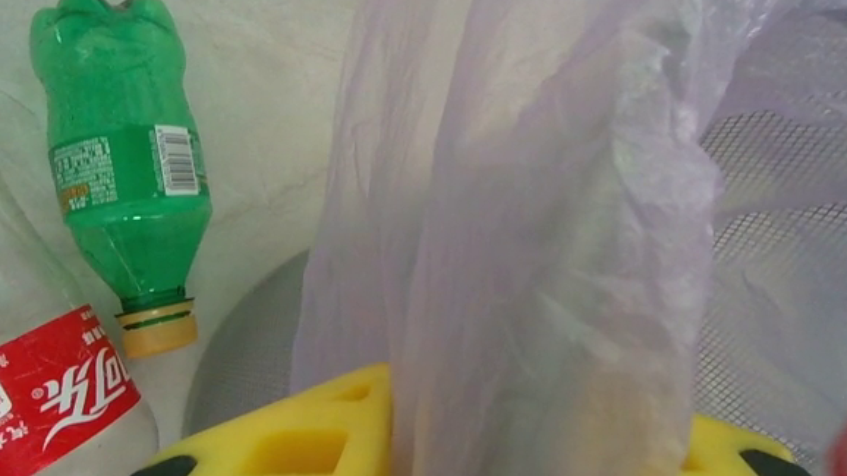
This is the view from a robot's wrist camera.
Question: what depth is the white label at column 176, row 151 at
A) 0.120 m B) 0.027 m C) 0.254 m D) 0.057 m
Answer: C)

Question: how far till the fingertips are even with the green plastic bottle
A) 0.153 m B) 0.302 m C) 0.597 m
Answer: A)

Question: Which side would I find the white label at column 176, row 151 on relative to my fingers, left or right?
A) left B) right
Answer: A)

Question: Does reaching the green plastic bottle mean moving the hand left or right?
A) right B) left
Answer: B)

